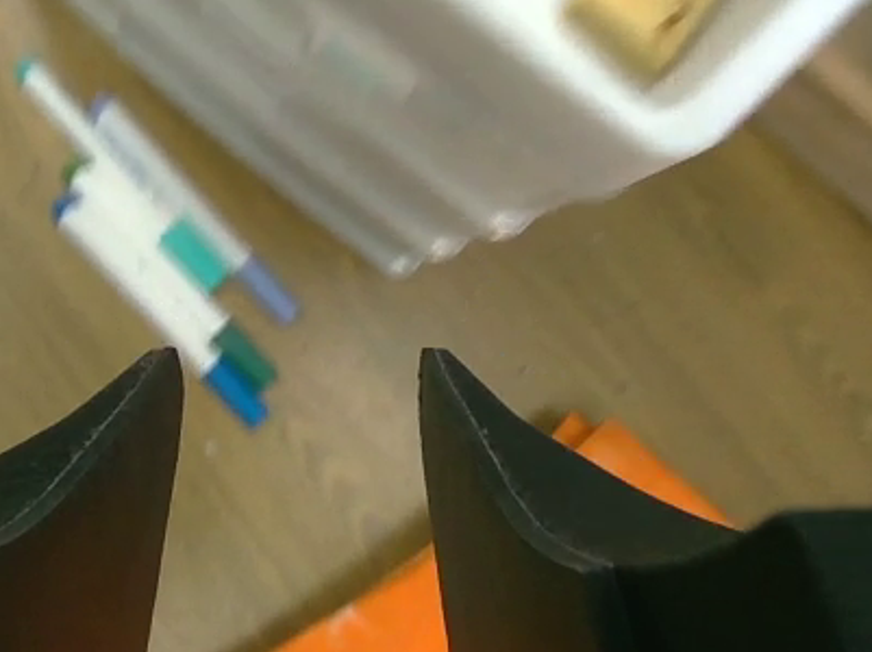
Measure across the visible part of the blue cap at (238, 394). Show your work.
Physical size ≈ 3.1 cm
Edge pixels: (212, 368), (264, 420)
Size in pixels = sqrt((264 - 212)^2 + (420 - 368)^2) = 74 px
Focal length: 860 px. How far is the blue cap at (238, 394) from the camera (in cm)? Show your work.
Depth = focal length * physical size / size in pixels = 860 * 3.1 / 74 = 36.0 cm
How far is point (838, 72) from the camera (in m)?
0.361
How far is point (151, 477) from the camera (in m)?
0.123
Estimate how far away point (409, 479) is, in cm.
36.6
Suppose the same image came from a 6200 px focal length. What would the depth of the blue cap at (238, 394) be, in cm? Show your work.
Depth = focal length * physical size / size in pixels = 6200 * 3.1 / 74 = 259.7 cm
